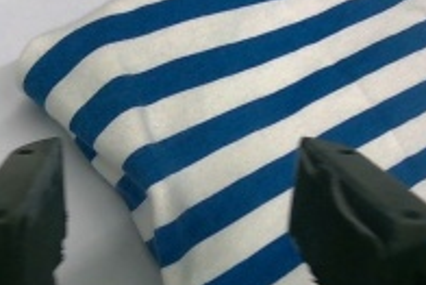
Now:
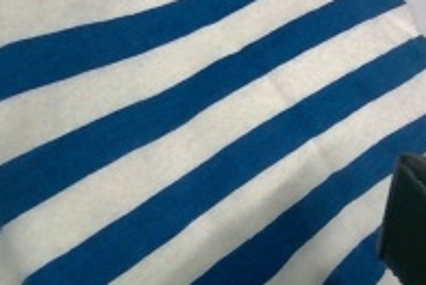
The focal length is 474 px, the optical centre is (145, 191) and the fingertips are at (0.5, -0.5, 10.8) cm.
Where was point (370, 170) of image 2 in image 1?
out of view
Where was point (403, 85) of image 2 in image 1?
out of view
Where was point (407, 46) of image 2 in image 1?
out of view
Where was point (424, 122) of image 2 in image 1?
out of view
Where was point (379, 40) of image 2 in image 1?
out of view
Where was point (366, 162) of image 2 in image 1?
out of view
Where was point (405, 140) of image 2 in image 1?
out of view
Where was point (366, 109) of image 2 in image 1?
out of view
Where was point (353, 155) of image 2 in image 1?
[424, 144]
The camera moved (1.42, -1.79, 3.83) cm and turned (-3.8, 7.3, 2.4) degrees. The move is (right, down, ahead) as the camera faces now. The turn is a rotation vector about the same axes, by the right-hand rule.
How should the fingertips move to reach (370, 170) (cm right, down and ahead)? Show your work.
In image 1: out of view, so can't triangulate
Estimated depth ≈ 11.1 cm
Right of the camera = (x - centre x) * depth / focal length = (370 - 145) * 11.1 / 474 = 5.3 cm
Down from the camera = (y - centre y) * depth / focal length = (170 - 191) * 11.1 / 474 = -0.5 cm
From the fingertips = (right, down, depth) - fingertips = (5.3, -0.5, 11.1) - (0.5, -0.5, 10.8) = (4.8, 0.0, 0.3) cm
Between the fingers? maybe
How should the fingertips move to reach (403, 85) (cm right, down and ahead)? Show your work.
In image 1: out of view, so can't triangulate
Estimated depth ≈ 12.6 cm
Right of the camera = (x - centre x) * depth / focal length = (403 - 145) * 12.6 / 474 = 6.9 cm
Down from the camera = (y - centre y) * depth / focal length = (85 - 191) * 12.6 / 474 = -2.8 cm
From the fingertips = (right, down, depth) - fingertips = (6.9, -2.8, 12.6) - (0.5, -0.5, 10.8) = (6.4, -2.3, 1.8) cm
Between the fingers? no
